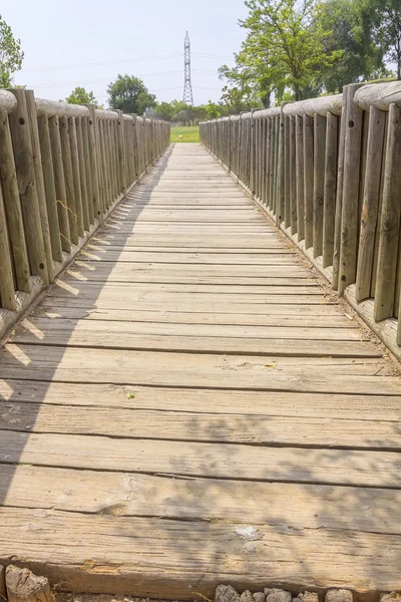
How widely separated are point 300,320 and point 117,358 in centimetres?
127

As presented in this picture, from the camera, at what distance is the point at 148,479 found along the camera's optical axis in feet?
6.93

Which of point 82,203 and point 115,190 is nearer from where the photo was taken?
point 82,203

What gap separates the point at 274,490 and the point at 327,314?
1942 mm

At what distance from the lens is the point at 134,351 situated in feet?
10.6

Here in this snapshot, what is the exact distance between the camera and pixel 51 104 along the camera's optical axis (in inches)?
171

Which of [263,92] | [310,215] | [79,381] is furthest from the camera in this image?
[263,92]

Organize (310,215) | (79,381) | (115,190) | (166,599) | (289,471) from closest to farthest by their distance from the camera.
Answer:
(166,599) < (289,471) < (79,381) < (310,215) < (115,190)

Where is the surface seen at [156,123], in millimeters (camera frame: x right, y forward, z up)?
(-1361, 17531, 5523)

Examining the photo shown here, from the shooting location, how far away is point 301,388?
2.79 metres

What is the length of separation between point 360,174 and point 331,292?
3.18 feet

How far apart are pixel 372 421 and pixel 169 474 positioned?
950 mm

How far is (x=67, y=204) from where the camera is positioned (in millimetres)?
4957

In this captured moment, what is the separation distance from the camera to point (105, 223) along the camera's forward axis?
22.6 ft

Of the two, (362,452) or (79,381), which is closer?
(362,452)

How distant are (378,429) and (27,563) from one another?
1.49 m

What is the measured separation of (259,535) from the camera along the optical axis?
1.82 meters

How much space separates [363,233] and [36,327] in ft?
6.92

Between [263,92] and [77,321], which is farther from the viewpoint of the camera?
[263,92]

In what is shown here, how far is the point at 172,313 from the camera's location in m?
3.84

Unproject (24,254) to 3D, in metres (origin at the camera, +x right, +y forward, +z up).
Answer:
(-1.14, 3.65, 0.30)

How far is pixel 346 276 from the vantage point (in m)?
3.88

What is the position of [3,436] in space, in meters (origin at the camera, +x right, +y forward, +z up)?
(-0.83, 2.38, -0.58)
